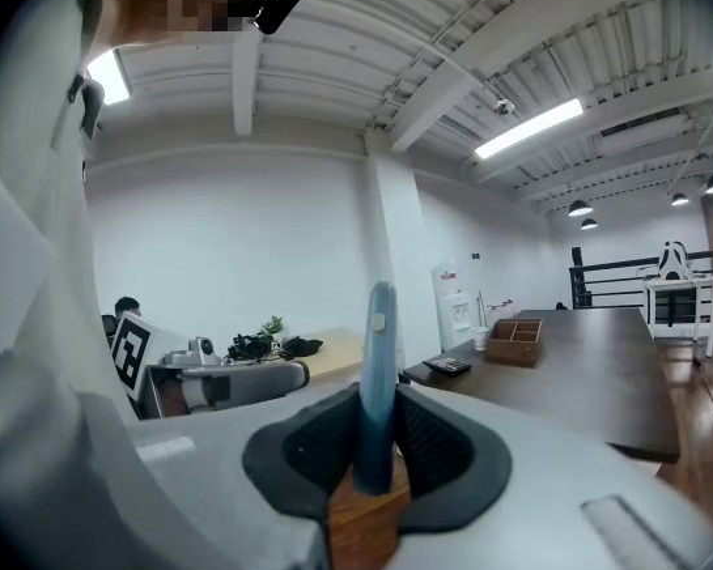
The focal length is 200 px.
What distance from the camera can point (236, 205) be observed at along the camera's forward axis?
1623 mm

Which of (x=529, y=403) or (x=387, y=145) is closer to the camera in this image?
(x=529, y=403)

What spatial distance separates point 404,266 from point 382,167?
3.659 ft

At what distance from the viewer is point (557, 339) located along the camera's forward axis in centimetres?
58.7

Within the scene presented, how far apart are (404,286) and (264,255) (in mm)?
1373

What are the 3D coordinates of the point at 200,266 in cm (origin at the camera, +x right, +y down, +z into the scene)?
(-133.9, -16.6, 148.8)

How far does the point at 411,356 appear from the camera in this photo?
1947mm

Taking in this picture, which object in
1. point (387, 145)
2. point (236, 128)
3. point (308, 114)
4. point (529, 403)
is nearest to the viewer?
point (529, 403)

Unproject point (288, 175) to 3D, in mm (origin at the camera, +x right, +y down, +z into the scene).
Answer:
(-698, -1094, 1823)

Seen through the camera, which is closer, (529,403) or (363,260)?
(529,403)

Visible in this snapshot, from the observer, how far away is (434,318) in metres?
2.104

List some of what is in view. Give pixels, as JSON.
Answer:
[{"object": "slim light-blue plastic utility knife", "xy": [377, 352]}]

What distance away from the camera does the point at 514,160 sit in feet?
7.132

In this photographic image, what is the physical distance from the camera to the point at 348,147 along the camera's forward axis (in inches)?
78.35

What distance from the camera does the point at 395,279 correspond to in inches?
76.15

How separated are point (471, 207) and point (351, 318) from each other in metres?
2.755

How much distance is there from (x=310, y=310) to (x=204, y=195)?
4.797 feet

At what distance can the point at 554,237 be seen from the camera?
4.648 m
